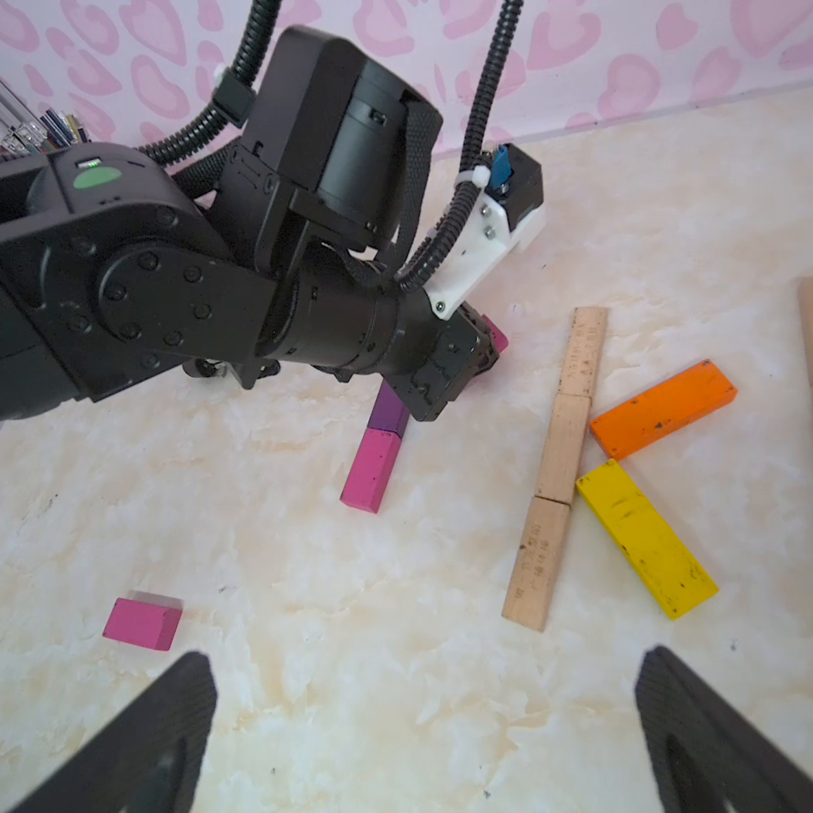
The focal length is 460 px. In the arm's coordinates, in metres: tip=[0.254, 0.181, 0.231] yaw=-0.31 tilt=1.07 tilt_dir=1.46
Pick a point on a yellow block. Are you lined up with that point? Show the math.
Yellow block: pixel (645, 547)
Going straight down, the gripper lands at: (545, 717)
Offset right in the picture ≈ 0.072 m
Offset up in the picture ≈ 0.080 m
Picture right, in the arm's axes = (cos(yaw), sin(yaw)) = (cos(-0.31), sin(-0.31)) = (0.952, -0.305)
Picture up, in the arm's axes = (-sin(yaw), cos(yaw)) = (0.305, 0.952)
Move = offset right × picture right + offset up × picture up = 0.072 × (0.952, -0.305) + 0.080 × (0.305, 0.952) = (0.093, 0.054) m
New position = tip + move = (0.254, 0.181) + (0.093, 0.054) = (0.347, 0.235) m
Distance to move = √(0.093² + 0.054²) = 0.108 m
Lined up (within 0.02 m)? 0.108 ≥ 0.02, so no
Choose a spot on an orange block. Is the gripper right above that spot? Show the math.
Orange block: pixel (664, 407)
Going straight down, the gripper lands at: (545, 717)
Offset right in the picture ≈ 0.103 m
Offset up in the picture ≈ 0.165 m
Picture right, in the arm's axes = (cos(yaw), sin(yaw)) = (cos(-0.31), sin(-0.31)) = (0.952, -0.305)
Picture up, in the arm's axes = (-sin(yaw), cos(yaw)) = (0.305, 0.952)
Move = offset right × picture right + offset up × picture up = 0.103 × (0.952, -0.305) + 0.165 × (0.305, 0.952) = (0.148, 0.126) m
New position = tip + move = (0.254, 0.181) + (0.148, 0.126) = (0.402, 0.307) m
Distance to move = √(0.148² + 0.126²) = 0.194 m
Lined up (within 0.02 m)? 0.194 ≥ 0.02, so no
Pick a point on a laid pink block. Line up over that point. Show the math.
Laid pink block: pixel (372, 470)
Going straight down, the gripper lands at: (545, 717)
Offset right in the picture ≈ -0.109 m
Offset up in the picture ≈ 0.154 m
Picture right, in the arm's axes = (cos(yaw), sin(yaw)) = (cos(-0.31), sin(-0.31)) = (0.952, -0.305)
Picture up, in the arm's axes = (-sin(yaw), cos(yaw)) = (0.305, 0.952)
Move = offset right × picture right + offset up × picture up = -0.109 × (0.952, -0.305) + 0.154 × (0.305, 0.952) = (-0.057, 0.180) m
New position = tip + move = (0.254, 0.181) + (-0.057, 0.180) = (0.197, 0.361) m
Distance to move = √((-0.057)² + 0.180²) = 0.189 m
Lined up before the move (within 0.02 m)? 0.189 ≥ 0.02, so no
